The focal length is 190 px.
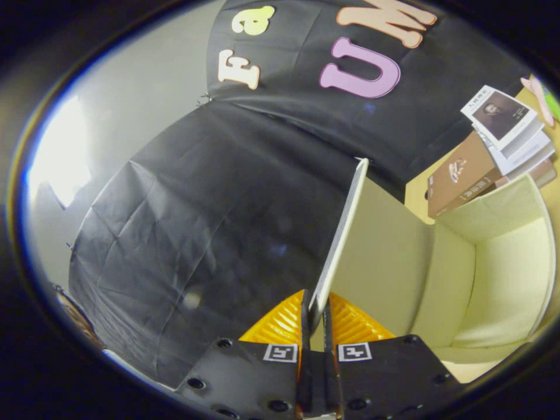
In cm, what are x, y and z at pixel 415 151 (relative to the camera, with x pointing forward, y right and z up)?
(71.8, 63.8, 34.0)

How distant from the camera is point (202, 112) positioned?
1.019 m

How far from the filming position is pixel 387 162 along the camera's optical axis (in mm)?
881

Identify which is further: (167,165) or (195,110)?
(195,110)

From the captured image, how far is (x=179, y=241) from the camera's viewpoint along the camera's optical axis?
67.4 centimetres

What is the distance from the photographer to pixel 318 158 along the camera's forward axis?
87.2cm

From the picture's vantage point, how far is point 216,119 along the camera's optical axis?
98.6 centimetres

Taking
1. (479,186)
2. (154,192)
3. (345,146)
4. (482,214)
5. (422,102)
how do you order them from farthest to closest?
(345,146) > (154,192) > (422,102) > (479,186) > (482,214)

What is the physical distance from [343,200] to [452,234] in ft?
1.832

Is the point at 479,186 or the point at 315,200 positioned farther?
the point at 315,200

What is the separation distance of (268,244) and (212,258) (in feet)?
0.716

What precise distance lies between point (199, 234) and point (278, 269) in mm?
337

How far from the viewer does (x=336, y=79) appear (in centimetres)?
61.7

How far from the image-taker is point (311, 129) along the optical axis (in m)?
0.924

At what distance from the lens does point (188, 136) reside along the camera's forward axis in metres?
0.924

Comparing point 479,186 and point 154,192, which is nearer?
point 479,186

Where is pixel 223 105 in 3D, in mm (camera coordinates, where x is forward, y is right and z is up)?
(1031, -406, 763)

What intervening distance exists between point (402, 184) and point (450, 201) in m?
0.562

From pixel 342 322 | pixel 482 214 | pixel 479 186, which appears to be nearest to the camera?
pixel 342 322

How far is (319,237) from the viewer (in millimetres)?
701

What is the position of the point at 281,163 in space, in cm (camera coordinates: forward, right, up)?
(84.7, 0.1, 24.0)

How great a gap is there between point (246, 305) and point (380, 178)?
88.3 centimetres

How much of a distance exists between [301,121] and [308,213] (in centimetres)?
60.0
